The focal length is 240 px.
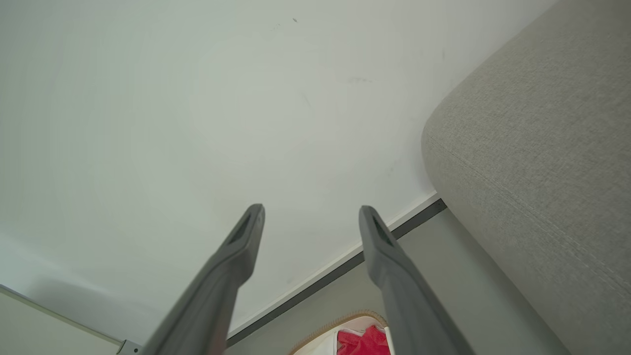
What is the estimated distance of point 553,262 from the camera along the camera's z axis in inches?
7.38

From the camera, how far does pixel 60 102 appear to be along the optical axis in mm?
500

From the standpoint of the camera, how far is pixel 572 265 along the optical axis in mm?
172

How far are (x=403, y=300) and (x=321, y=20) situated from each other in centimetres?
52.1

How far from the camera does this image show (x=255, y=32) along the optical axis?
1.475 feet

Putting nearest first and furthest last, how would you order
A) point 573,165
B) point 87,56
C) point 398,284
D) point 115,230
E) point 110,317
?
point 398,284 → point 573,165 → point 87,56 → point 115,230 → point 110,317

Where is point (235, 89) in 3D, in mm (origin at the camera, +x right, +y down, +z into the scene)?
(-167, -226, 502)

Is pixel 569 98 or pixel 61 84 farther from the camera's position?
pixel 61 84

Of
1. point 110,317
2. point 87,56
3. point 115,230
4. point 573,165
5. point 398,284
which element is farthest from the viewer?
point 110,317

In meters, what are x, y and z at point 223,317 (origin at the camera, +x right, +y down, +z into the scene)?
(-0.027, 0.035, 0.070)

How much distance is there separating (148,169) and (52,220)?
1.252ft

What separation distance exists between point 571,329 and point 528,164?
0.487ft

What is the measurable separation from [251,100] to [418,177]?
45.2 centimetres

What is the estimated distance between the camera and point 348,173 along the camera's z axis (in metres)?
0.611

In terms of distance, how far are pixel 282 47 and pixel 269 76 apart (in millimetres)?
59

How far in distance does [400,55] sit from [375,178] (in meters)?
0.278

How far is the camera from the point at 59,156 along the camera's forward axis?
0.564 m

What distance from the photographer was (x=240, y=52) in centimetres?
46.7

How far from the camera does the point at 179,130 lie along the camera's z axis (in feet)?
1.777

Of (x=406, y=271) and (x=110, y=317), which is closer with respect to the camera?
(x=406, y=271)

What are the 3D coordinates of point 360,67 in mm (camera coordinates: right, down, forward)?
(95, -265, 487)

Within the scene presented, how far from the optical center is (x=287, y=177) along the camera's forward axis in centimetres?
61.1

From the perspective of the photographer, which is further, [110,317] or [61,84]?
[110,317]
